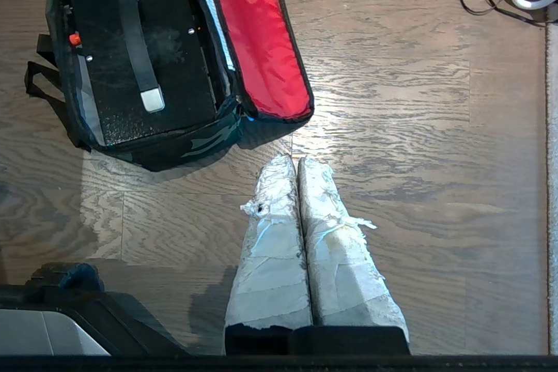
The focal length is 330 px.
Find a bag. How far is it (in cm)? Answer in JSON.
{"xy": [176, 67], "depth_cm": 44.6}
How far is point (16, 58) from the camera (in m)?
0.591
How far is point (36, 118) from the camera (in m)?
0.586
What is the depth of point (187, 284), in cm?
57.2
